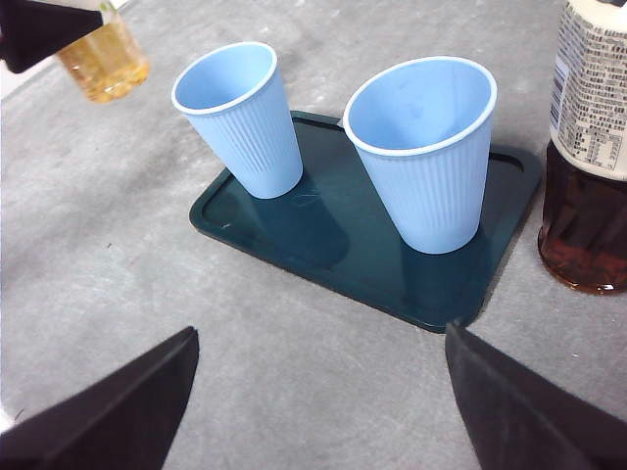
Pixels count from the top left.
**Question:** If a robot mixed up left and right and fetched what it thought was the left one of the blue cup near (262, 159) and the bottle near (582, 239) in this image, which would it bring, the blue cup or the bottle near (582, 239)?
[1] the blue cup
[2] the bottle
**Answer:** [2] the bottle

**Question:** With the photo rotated by one half turn, is the blue cup to the left or right of the bottle near (582, 239)?
[1] right
[2] left
**Answer:** [1] right

**Question:** If an editor dragged the two together until they overlapped, respecting occlusion by depth, which of the bottle near (582, 239) or the blue cup would get covered?
[1] the blue cup
[2] the bottle
**Answer:** [1] the blue cup

**Question:** If the two objects were slid sideways until they lined up along the camera's line of sight, which would be blocked from view, the bottle near (582, 239) or the blue cup?
[1] the blue cup
[2] the bottle
**Answer:** [1] the blue cup

**Question:** If y increases upward from the bottom of the image, is the y of the blue cup minus the y of the bottle near (582, 239) negative or positive?
[1] negative
[2] positive
**Answer:** [2] positive

